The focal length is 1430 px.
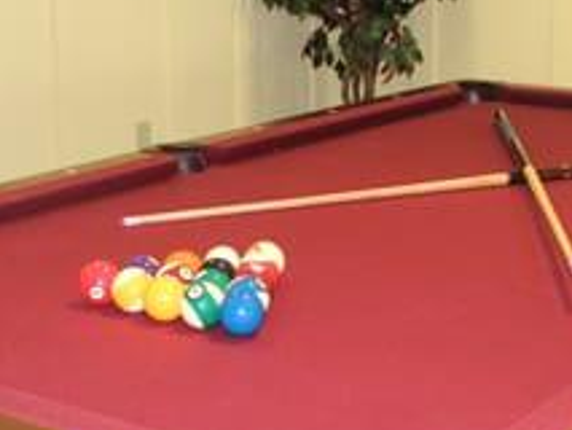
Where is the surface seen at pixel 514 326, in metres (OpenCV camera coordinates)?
(0.29, 0.14, 1.80)

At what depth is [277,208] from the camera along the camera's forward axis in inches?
96.3

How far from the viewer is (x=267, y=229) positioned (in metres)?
2.32

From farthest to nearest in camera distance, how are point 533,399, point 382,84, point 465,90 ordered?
point 382,84
point 465,90
point 533,399

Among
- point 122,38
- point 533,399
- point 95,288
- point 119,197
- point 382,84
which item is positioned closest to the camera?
point 533,399

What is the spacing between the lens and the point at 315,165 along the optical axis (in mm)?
2833

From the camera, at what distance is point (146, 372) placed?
166cm

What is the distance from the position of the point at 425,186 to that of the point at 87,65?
83.4 inches

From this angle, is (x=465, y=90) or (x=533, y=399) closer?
(x=533, y=399)

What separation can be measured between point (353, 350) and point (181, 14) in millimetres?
3177

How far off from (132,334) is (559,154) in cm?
138

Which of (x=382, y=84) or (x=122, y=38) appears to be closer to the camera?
(x=122, y=38)

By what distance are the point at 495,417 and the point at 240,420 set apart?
268 millimetres

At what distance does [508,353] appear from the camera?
1.70 metres

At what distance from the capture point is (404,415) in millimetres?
1516

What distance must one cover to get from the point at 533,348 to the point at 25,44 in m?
2.82

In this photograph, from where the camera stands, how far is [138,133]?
467 centimetres

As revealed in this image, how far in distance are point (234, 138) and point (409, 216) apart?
0.59 m

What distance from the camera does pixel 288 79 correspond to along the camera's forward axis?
5262 mm

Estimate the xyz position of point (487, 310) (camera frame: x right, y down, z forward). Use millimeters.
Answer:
(265, 125, 1879)

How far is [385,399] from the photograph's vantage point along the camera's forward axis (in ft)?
5.13

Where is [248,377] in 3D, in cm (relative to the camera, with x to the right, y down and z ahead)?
(-4, 19, 163)

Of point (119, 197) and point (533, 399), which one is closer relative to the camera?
point (533, 399)
